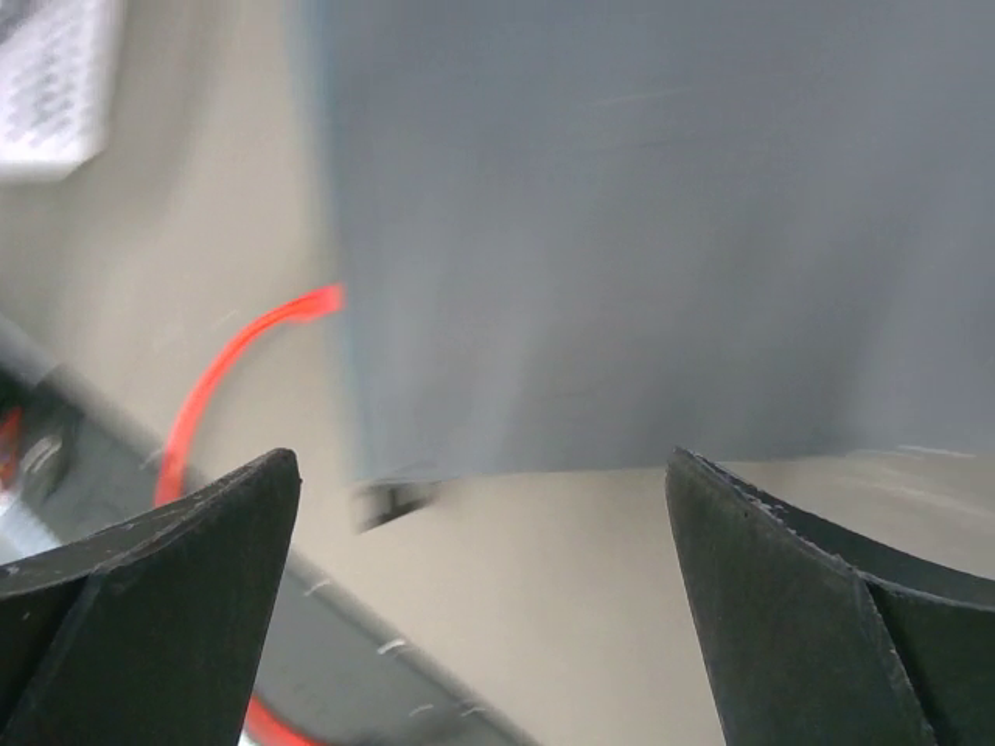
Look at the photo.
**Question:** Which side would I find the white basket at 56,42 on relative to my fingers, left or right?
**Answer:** left

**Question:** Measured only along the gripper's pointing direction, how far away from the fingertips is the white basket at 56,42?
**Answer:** about 11.6 inches

